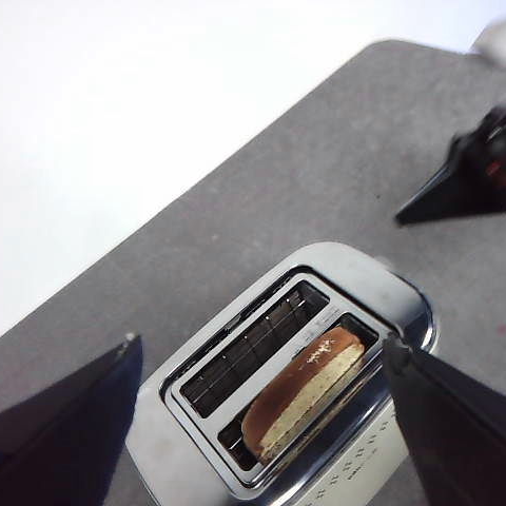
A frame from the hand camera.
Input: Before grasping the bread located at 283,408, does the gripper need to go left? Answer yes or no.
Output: No.
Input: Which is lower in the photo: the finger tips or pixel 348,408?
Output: Pixel 348,408.
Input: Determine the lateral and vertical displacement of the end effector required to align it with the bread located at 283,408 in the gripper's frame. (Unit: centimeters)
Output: right 1.2; down 13.1
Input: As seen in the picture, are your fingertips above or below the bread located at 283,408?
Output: Above.
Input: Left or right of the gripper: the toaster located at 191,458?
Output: left
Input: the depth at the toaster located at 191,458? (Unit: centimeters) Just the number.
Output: 34.6
